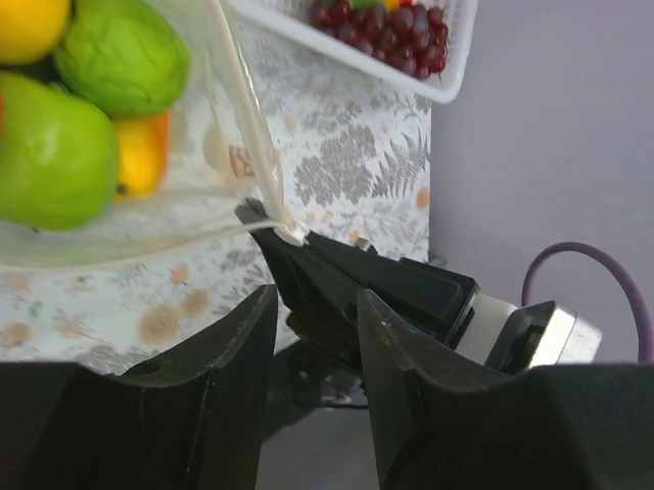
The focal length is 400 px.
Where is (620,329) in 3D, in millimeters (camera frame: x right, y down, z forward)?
(439, 117, 575)

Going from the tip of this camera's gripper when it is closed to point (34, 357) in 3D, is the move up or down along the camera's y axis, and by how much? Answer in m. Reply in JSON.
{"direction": "down", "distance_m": 0.072}

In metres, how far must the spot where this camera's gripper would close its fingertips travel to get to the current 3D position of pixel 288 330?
0.387

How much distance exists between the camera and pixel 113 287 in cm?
35.7

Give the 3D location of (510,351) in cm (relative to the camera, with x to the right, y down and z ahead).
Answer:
(8.7, 4.7, 18.1)

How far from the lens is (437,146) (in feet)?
2.277

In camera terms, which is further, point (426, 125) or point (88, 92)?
point (426, 125)

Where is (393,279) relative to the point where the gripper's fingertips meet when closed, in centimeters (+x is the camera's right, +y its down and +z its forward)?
(4.0, -0.2, 5.9)

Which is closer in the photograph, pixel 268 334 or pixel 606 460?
pixel 606 460

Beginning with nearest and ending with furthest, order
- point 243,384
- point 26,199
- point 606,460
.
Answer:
point 606,460, point 243,384, point 26,199

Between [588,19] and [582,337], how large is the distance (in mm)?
518

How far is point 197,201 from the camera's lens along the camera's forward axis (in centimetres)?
39.4

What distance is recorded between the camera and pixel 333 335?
9.18 inches

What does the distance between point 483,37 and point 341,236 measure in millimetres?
367

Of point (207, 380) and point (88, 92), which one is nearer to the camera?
point (207, 380)

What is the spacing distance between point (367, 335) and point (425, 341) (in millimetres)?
26

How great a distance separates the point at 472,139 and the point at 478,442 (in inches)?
26.66

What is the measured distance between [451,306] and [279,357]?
0.365 m

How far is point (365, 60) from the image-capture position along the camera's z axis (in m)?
0.362

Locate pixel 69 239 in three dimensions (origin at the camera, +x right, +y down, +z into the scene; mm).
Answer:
(-201, -8, 321)

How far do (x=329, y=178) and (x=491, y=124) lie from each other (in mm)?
295

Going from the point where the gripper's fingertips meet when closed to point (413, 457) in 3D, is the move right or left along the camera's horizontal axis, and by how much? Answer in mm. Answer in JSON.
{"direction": "right", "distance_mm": 17}

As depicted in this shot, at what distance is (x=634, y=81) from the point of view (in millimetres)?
486

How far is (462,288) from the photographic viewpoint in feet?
0.681

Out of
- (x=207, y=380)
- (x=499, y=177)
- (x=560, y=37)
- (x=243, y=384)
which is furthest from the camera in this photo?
(x=499, y=177)

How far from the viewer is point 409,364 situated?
0.252 feet

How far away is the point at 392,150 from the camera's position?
59.4 centimetres
